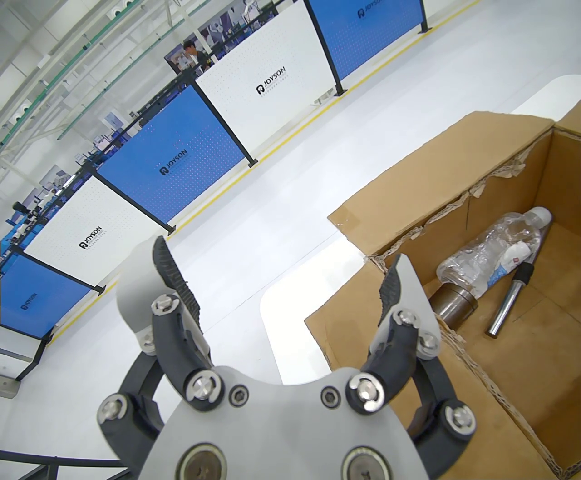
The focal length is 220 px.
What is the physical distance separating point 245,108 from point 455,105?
2.004 m

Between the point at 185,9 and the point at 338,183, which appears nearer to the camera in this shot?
the point at 338,183

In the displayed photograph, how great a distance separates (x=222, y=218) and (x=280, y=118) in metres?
1.429

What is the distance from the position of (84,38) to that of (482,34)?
8585mm

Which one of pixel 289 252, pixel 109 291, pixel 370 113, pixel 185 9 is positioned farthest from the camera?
pixel 185 9

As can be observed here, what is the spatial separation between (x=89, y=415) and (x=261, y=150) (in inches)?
121.04

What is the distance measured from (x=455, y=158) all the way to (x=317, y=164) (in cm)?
181.1

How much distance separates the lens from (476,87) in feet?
5.082

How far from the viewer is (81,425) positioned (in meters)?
1.504

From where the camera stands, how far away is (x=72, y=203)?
234.0cm

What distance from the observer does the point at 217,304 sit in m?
1.567

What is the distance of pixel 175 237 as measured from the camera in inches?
104.51

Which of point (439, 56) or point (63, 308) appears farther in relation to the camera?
point (63, 308)

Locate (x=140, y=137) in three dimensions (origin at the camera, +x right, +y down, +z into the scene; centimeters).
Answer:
(-150.1, -114.3, 223.5)

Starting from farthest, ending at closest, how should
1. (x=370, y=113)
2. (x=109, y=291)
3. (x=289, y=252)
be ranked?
(x=109, y=291), (x=370, y=113), (x=289, y=252)

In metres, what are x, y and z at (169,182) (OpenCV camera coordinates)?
(-1.350, -0.748, 2.582)

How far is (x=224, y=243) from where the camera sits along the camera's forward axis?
199.5 centimetres

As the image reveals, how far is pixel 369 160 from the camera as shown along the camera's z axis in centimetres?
166.1

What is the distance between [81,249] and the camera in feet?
8.665

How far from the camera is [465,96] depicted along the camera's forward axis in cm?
155.5

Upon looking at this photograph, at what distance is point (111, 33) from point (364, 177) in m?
8.389

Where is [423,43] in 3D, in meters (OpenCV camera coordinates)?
(1.781, -2.537, 2.506)

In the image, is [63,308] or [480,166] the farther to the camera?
[63,308]
